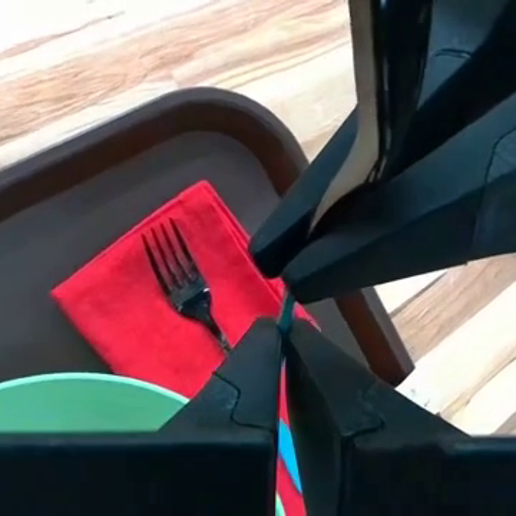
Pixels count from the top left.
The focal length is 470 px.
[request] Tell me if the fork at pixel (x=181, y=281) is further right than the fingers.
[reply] No.
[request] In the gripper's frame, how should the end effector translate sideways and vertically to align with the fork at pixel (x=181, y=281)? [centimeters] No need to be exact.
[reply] It's 5 centimeters left and 5 centimeters down in the gripper's frame.
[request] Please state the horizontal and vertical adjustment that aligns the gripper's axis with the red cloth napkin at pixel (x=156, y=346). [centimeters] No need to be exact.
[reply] It's 6 centimeters left and 9 centimeters down.
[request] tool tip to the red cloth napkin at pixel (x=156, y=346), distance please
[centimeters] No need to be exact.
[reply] Roughly 18 centimeters.
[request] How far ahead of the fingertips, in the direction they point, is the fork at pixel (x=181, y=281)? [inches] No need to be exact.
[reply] The fork at pixel (x=181, y=281): 7 inches.
